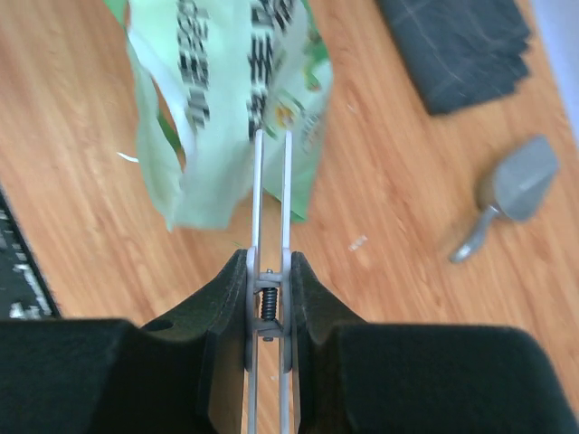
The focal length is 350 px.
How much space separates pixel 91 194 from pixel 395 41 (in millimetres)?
381

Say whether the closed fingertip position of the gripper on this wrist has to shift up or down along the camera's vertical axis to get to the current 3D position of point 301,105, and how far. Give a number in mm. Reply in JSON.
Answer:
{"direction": "up", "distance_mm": 102}

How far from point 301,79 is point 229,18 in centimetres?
11.2

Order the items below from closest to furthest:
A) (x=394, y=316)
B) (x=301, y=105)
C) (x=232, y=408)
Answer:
1. (x=232, y=408)
2. (x=301, y=105)
3. (x=394, y=316)

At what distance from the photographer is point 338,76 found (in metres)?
0.406

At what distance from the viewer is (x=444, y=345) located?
3.3 centimetres

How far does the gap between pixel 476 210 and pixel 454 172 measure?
0.060 metres

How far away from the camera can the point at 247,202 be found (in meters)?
0.363

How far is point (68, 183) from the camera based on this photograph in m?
0.311

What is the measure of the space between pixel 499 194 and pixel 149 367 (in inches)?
18.72

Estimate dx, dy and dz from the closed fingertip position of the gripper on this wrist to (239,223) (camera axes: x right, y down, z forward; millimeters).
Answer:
(-42, -10, 210)

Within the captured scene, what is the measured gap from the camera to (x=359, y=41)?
16.44 inches

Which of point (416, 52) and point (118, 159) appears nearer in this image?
point (118, 159)

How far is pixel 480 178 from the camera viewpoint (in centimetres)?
46.5

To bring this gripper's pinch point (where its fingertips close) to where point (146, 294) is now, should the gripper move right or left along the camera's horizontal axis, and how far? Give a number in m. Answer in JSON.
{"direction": "left", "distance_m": 0.125}

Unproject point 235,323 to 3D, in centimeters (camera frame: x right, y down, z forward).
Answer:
(-1.2, 2.7, 8.6)

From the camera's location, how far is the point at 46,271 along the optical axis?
0.302 m

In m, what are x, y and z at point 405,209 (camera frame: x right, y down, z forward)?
(0.144, -0.006, 0.426)

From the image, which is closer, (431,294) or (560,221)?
(431,294)

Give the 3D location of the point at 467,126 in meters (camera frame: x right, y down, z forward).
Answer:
(0.240, -0.118, 0.464)

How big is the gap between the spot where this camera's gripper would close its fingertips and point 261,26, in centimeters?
10.8

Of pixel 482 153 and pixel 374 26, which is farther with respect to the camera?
pixel 482 153

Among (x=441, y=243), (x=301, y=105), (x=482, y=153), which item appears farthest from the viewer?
(x=482, y=153)

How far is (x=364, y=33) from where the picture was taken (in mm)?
420

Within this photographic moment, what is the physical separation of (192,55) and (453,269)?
0.411 m

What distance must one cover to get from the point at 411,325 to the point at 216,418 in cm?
5.6

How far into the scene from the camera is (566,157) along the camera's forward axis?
52.4cm
